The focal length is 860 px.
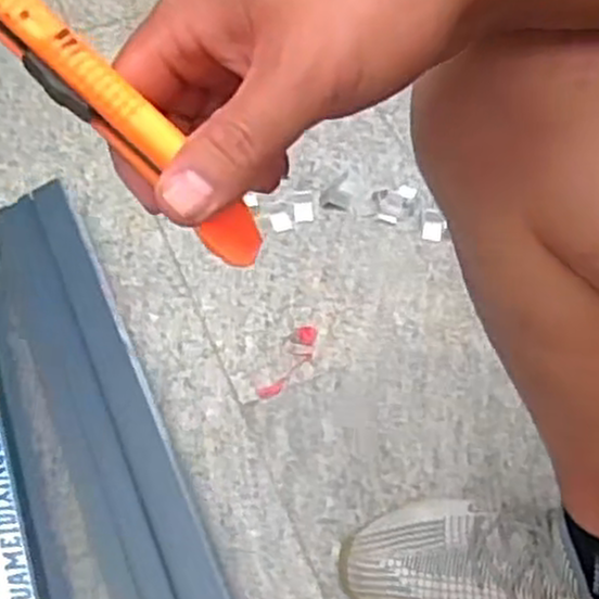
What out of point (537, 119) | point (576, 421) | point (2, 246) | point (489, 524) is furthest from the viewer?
point (2, 246)

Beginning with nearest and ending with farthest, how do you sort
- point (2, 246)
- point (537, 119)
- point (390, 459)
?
point (537, 119) → point (390, 459) → point (2, 246)

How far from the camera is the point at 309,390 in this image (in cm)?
83.0

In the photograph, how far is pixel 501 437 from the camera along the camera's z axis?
796mm

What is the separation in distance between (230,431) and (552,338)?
425mm

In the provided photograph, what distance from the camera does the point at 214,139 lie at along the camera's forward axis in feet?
0.944

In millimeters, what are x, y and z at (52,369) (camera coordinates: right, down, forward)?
(-240, 68, 825)

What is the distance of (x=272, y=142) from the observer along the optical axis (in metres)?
0.286

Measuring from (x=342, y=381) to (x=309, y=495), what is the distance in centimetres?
12.2

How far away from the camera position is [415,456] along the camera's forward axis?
2.599ft

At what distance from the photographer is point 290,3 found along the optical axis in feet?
0.950

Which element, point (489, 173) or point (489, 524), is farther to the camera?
point (489, 524)

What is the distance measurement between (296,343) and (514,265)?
1.466 ft

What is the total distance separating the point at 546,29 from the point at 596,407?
234 millimetres

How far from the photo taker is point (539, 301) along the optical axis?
0.436m

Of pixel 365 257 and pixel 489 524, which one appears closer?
pixel 489 524

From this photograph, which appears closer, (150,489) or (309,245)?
(150,489)

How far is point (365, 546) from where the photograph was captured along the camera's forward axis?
2.314 feet

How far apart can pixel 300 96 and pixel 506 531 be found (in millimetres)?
480

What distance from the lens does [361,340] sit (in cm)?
86.3

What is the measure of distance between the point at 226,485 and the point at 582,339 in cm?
42.1

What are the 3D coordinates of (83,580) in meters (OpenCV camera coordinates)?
(-0.188, 0.244, 0.732)

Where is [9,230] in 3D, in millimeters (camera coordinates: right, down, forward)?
(-305, -72, 895)
